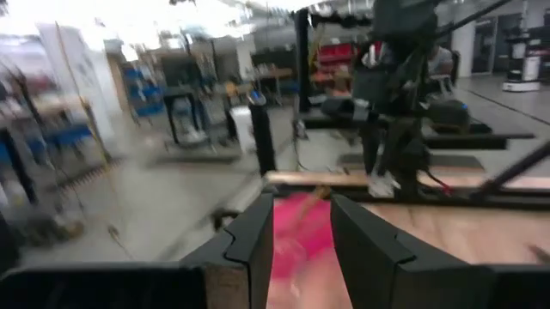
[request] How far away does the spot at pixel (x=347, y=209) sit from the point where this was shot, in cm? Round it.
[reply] The camera is 9 centimeters from the spot at pixel (x=347, y=209).
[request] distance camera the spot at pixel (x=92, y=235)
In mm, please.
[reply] The spot at pixel (x=92, y=235) sits about 2387 millimeters away.
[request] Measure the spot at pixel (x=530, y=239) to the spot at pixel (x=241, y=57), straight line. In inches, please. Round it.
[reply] The distance is about 210 inches.
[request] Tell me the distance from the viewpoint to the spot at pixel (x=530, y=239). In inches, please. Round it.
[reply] Around 19 inches.
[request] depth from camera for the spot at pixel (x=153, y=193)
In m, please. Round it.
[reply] About 3.10 meters from the camera.
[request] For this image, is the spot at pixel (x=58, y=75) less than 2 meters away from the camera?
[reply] no
